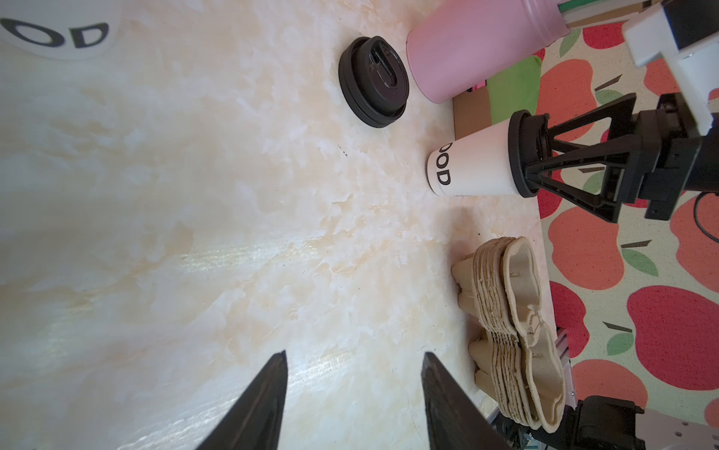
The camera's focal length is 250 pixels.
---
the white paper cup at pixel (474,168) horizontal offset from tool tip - Right: 13.4cm.
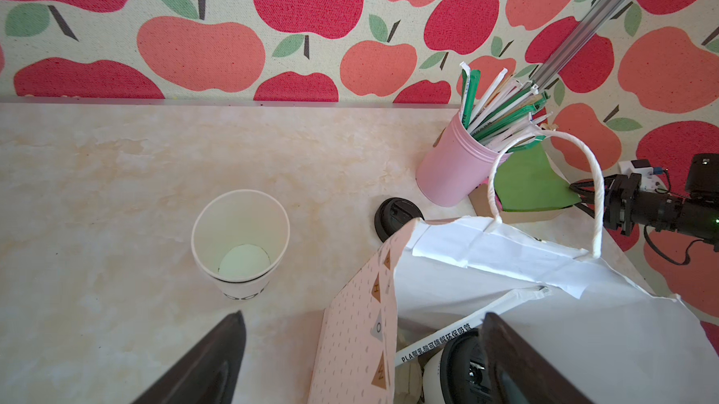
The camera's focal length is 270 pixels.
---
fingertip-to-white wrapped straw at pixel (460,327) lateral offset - Right: 9.7cm.
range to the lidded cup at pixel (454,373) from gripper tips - 21.6cm.
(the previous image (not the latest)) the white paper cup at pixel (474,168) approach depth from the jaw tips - 21.4cm.
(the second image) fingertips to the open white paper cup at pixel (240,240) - 29.7cm.
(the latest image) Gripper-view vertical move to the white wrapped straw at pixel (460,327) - Down.
